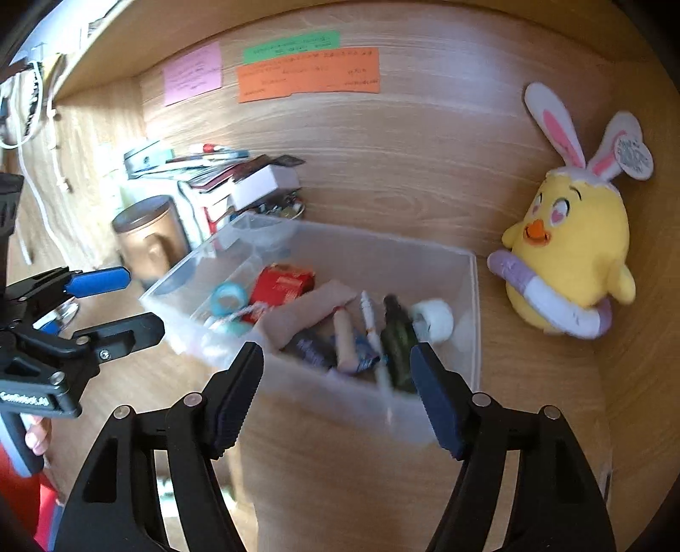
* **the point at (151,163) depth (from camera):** 36.3 cm
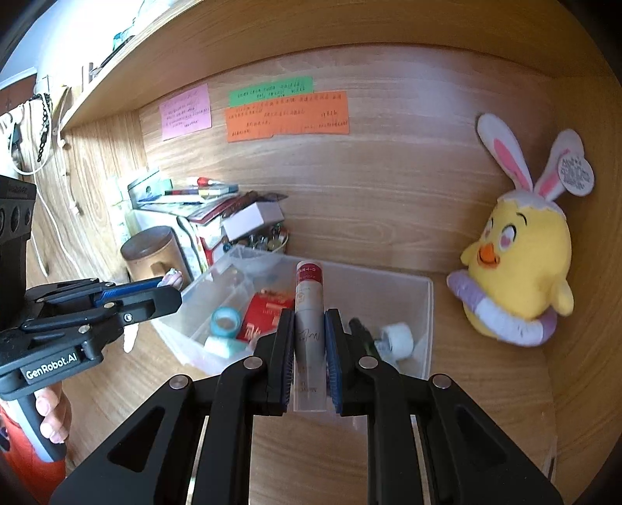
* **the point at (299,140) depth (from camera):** 32.9 cm
